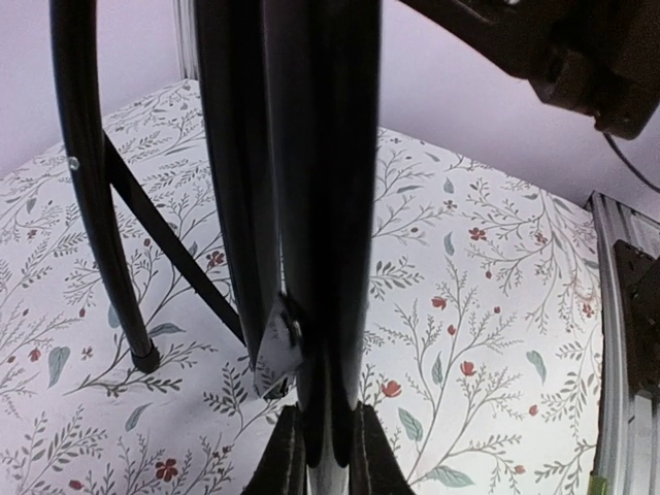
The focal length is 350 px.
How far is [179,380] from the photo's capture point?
19.7 cm

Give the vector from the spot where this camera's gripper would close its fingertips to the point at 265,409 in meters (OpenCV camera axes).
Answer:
(-0.036, 0.047, 0.096)

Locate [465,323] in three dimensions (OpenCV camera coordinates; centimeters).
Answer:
(10.2, 5.9, 24.2)

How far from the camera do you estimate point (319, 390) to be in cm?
6.6

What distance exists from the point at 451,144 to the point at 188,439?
1.516 ft

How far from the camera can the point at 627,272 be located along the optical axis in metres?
0.276

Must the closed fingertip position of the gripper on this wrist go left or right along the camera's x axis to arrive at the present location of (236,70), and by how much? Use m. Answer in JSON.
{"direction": "left", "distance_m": 0.020}

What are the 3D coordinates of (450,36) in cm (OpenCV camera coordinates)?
(15.5, -26.0, 37.3)

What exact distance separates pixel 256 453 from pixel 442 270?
0.197 m

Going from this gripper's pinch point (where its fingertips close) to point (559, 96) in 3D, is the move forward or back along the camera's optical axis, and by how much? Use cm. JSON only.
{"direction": "back", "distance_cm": 2.0}

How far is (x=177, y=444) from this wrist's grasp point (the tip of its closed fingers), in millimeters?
130

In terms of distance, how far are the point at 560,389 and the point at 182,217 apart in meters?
0.345

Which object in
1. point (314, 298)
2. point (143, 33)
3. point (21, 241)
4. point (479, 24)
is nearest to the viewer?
point (314, 298)

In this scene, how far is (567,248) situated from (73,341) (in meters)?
0.453

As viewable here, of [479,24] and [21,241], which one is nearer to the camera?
[479,24]

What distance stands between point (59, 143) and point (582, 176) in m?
0.761

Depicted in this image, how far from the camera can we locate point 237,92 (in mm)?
73

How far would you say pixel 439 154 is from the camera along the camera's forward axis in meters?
0.417

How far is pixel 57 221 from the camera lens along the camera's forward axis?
0.291 meters

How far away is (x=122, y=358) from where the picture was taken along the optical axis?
0.202 m

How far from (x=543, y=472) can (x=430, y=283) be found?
6.54 inches

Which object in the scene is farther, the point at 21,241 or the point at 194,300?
the point at 21,241

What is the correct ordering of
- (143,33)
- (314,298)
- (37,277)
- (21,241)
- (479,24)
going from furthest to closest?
(143,33)
(21,241)
(37,277)
(479,24)
(314,298)

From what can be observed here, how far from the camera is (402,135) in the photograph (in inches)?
17.61

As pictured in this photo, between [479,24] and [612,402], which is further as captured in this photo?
[612,402]

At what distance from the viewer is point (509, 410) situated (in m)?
0.191

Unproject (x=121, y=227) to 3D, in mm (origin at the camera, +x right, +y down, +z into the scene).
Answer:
(-192, -14, 291)
